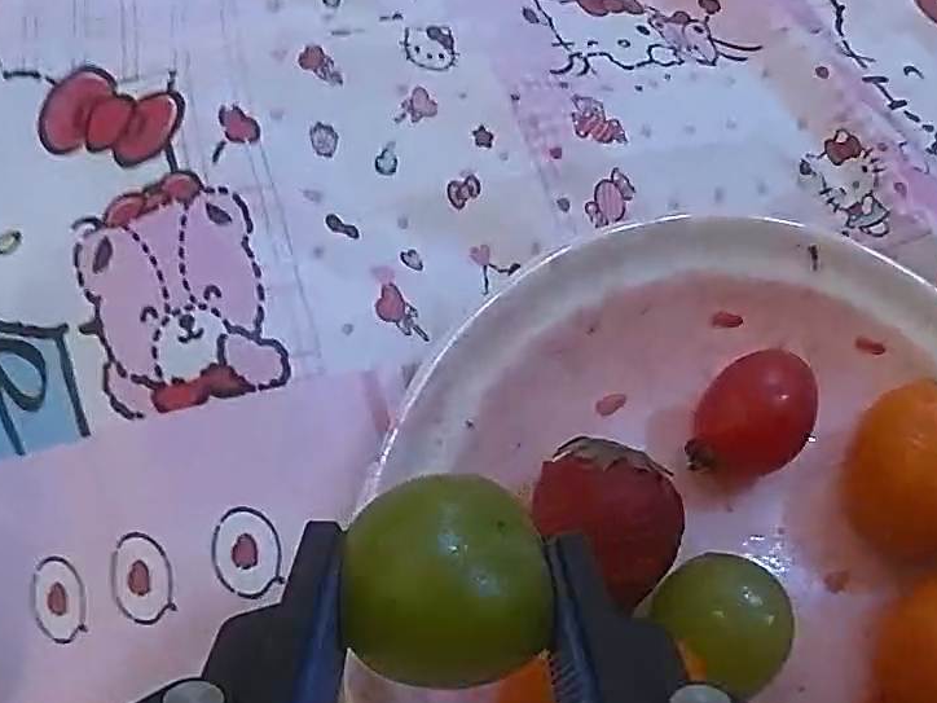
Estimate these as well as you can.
Say someone nudges the red tomato at [757, 411] straight toward the middle of the picture. Would it slide left or right?
A. left B. right
A. left
After rotating this photo by 360 degrees, is the green citrus fruit at [448, 585] to the left or right of the red tomato at [757, 411]?
A. left B. right
A. left
A list sorted from nearest to farthest from the camera puts the green citrus fruit at [448, 585] before the red tomato at [757, 411]. Is that order wrong or correct?
A. correct B. wrong
A. correct
Suppose one were moved onto the camera's line of sight to the other, both keeping their distances. Which of the red tomato at [757, 411] or the green citrus fruit at [448, 585] would do the blocking?
A. the green citrus fruit B. the red tomato
A. the green citrus fruit
If a loop walks image rows from top to bottom, which of the green citrus fruit at [448, 585] or the red tomato at [757, 411] does it hit last?
A. the green citrus fruit B. the red tomato
A. the green citrus fruit
